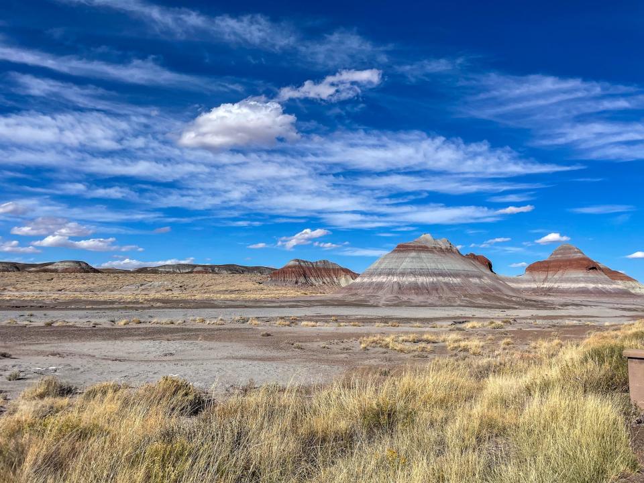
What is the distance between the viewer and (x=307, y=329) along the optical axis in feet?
102

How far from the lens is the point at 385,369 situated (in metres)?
13.9

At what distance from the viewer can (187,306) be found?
175ft

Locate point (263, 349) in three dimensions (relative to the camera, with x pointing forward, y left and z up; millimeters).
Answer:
(20031, 2521, -4653)

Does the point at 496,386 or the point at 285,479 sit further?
the point at 496,386

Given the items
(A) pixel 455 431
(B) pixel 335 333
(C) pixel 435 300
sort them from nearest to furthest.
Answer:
(A) pixel 455 431, (B) pixel 335 333, (C) pixel 435 300

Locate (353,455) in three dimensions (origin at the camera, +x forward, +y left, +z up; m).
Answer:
(5.22, -0.36, -2.39)

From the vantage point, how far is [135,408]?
21.6 ft

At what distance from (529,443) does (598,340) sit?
15097 millimetres

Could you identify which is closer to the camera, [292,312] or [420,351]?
[420,351]

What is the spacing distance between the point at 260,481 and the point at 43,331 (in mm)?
26357

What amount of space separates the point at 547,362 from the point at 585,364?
6.19ft

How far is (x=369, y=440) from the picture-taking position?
6.25 meters

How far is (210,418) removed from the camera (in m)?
6.74

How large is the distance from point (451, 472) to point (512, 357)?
41.8 ft

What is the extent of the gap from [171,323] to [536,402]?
1175 inches

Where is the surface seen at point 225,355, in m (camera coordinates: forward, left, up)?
(17.92, 3.70, -4.39)

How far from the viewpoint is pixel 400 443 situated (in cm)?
565

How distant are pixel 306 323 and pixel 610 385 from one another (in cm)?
2592

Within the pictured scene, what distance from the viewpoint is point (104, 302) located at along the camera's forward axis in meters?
56.8

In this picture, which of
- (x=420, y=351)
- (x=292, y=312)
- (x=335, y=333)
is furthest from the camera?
(x=292, y=312)

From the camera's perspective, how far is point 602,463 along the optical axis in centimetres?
490
